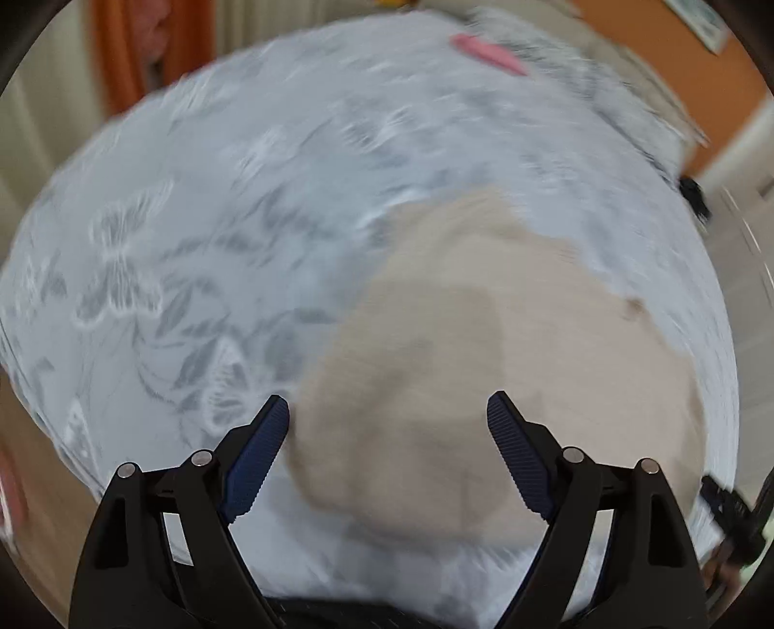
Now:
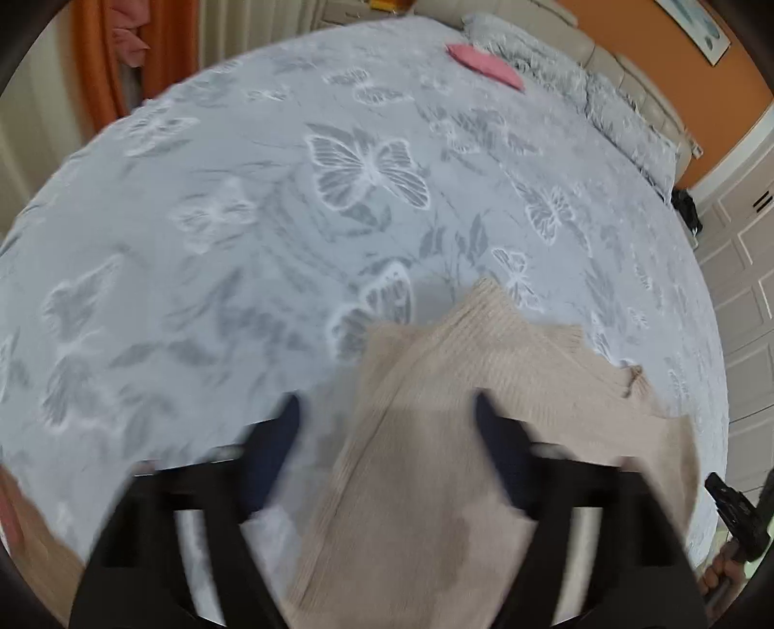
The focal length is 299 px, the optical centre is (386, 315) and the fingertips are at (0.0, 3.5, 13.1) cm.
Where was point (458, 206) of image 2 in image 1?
[464, 156]
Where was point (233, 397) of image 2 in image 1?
[272, 276]
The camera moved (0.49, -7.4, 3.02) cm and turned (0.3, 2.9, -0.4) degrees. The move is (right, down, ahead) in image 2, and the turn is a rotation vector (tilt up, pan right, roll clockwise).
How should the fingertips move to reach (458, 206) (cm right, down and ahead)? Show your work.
Same point in image 1: (464, 156)
Lens distortion: too large to triangulate
Depth: about 27.6 cm
Right of the camera: about 7.1 cm
Down from the camera: about -10.8 cm
Offset = (right, down, depth) - fingertips = (7.1, -10.8, 27.6) - (0.0, 3.5, 13.1) = (7.1, -14.3, 14.5) cm
Is that point where the fingertips would close? no
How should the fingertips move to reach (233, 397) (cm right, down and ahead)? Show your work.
Same point in image 1: (272, 276)
Lens distortion: too large to triangulate
Depth: about 15.4 cm
Right of the camera: about -8.9 cm
Down from the camera: about 4.8 cm
Offset = (right, down, depth) - fingertips = (-8.9, 4.8, 15.4) - (0.0, 3.5, 13.1) = (-8.9, 1.3, 2.3) cm
Is that point where the fingertips would close? no
